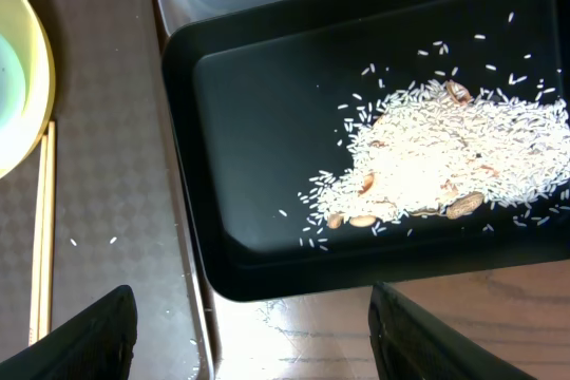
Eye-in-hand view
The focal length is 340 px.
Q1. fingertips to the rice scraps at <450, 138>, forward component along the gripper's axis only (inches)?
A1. 6.4 in

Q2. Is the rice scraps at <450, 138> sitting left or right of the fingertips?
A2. right

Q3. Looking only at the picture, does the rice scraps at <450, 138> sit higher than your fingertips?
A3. yes

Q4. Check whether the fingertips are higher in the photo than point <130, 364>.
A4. yes

